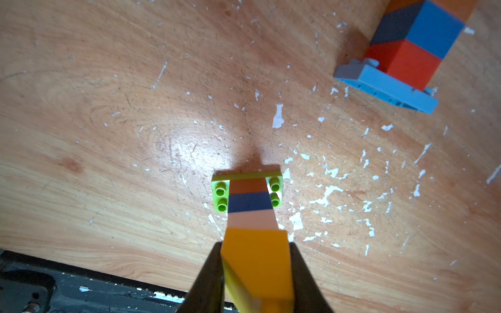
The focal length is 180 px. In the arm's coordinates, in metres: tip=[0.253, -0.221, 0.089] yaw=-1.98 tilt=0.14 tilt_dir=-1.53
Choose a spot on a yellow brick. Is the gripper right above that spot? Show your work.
Yellow brick: pixel (257, 265)
Going straight down, the gripper lands at: (247, 209)
Gap right in the image ≈ -0.001 m
Gap up in the image ≈ 0.015 m (measured in the arm's xy plane; from this camera angle, the point appears below the landing spot)
Image right, in the arm's axes = (cos(yaw), sin(yaw)) = (cos(-1.98), sin(-1.98)) = (-0.398, -0.917)
Image up, in the arm's axes = (-sin(yaw), cos(yaw)) = (0.917, -0.398)
Move = gap right · image right + gap up · image up = -0.001 · (-0.398, -0.917) + 0.015 · (0.917, -0.398) = (0.014, -0.005) m
New position = tip + move = (0.253, -0.221) + (0.014, -0.005) = (0.267, -0.226) m
Distance to move = √(0.014² + (-0.005)²) = 0.015 m
Lined up (within 0.02 m)? 0.015 < 0.02, so yes
